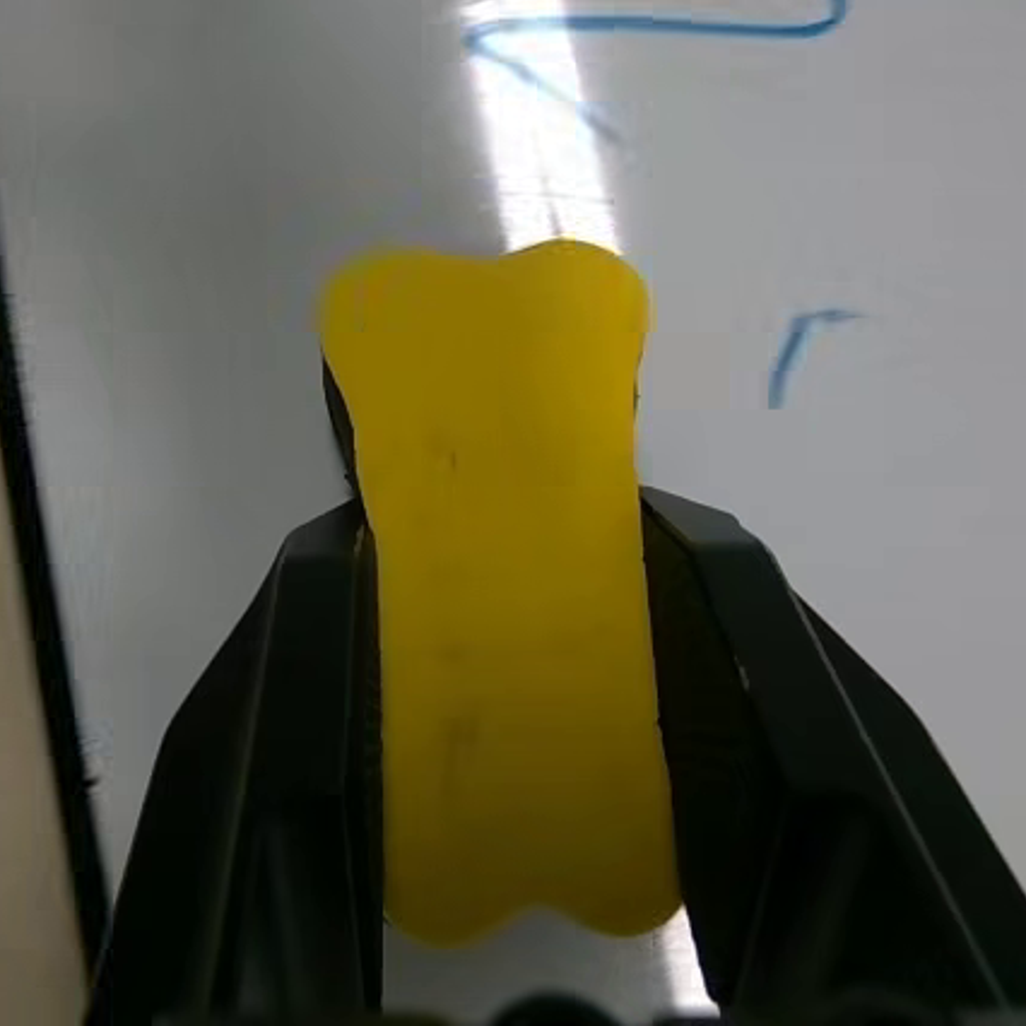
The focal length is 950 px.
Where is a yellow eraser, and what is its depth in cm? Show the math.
Pixel: (494, 591)
Opposite edges: (480, 258), (516, 915)
Span in the image = sqrt((516 - 480)**2 + (915 - 258)**2) = 658 px
Real span ~ 5.8 cm
Distance from the camera = focal length * real span / span in the image = 950 * 5.8 / 658 = 8.4 cm
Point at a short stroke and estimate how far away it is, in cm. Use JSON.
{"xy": [795, 340], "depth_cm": 12.4}
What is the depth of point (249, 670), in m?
0.068
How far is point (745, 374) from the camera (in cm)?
12.4
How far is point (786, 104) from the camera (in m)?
0.127
